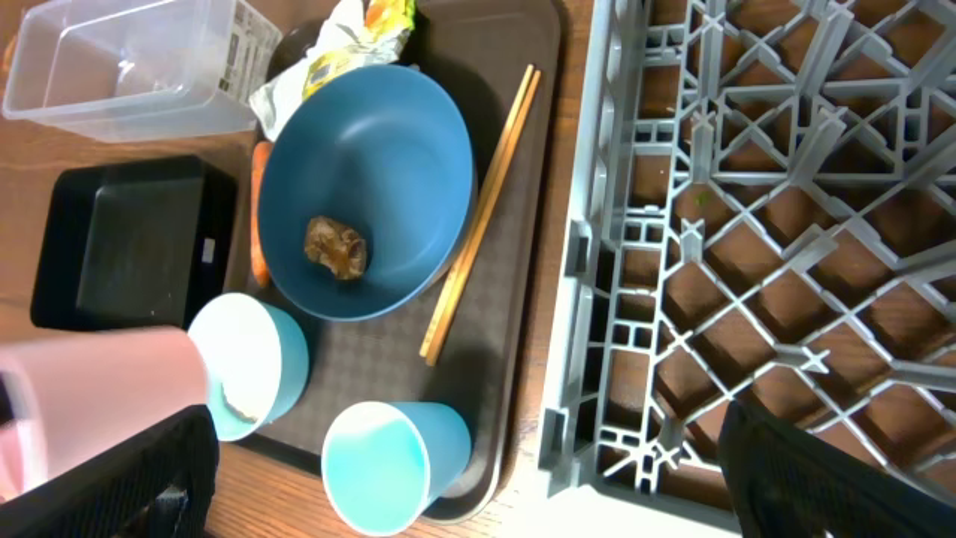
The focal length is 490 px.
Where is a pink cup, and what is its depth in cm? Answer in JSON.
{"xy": [78, 416], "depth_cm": 22.3}
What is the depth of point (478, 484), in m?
0.344
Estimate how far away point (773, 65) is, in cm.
29.6
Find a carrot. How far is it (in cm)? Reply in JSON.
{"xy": [263, 148], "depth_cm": 44.8}
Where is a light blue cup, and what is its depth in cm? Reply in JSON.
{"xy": [396, 449], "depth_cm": 34.3}
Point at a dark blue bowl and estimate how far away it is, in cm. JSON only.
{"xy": [369, 166], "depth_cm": 42.2}
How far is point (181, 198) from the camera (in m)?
0.532
